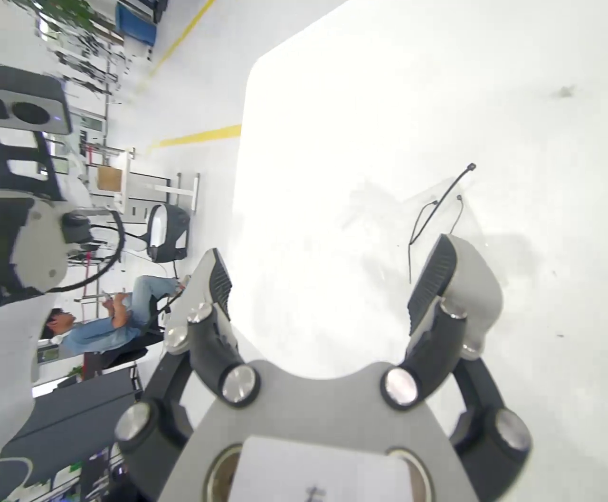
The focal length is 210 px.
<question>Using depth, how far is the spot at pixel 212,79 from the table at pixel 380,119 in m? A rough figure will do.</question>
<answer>2.9</answer>
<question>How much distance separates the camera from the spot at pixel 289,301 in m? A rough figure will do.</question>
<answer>0.4</answer>
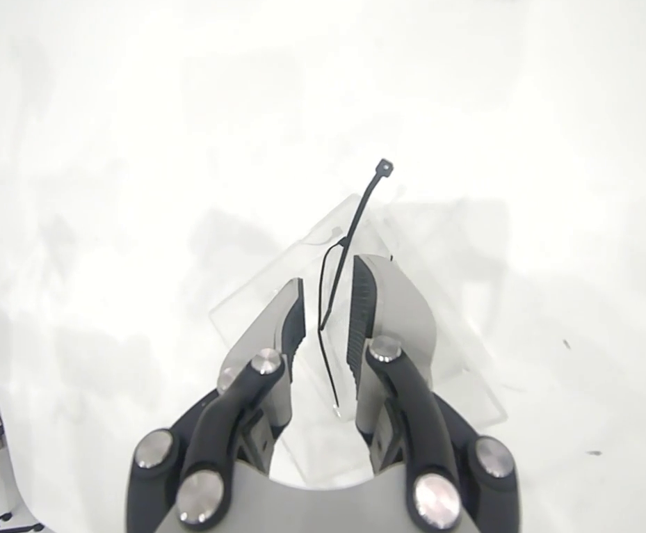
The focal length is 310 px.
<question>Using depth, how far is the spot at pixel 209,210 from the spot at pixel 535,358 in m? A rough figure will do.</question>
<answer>0.2</answer>
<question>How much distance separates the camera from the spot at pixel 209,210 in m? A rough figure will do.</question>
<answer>0.2</answer>
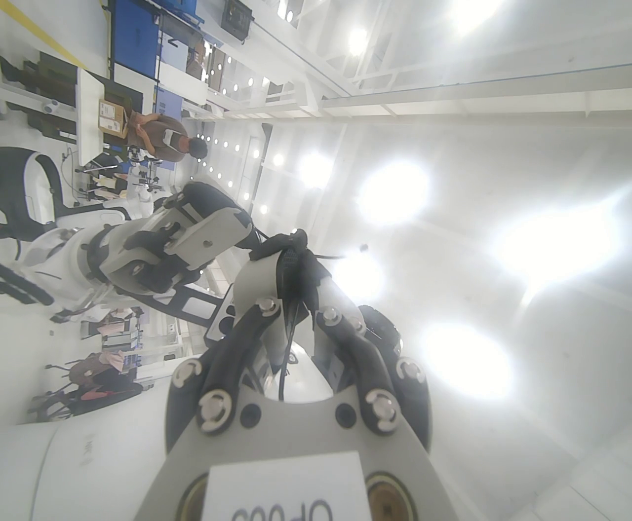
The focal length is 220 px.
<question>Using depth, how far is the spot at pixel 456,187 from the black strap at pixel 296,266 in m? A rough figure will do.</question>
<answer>3.3</answer>
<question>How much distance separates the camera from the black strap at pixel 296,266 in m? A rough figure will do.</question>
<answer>0.1</answer>
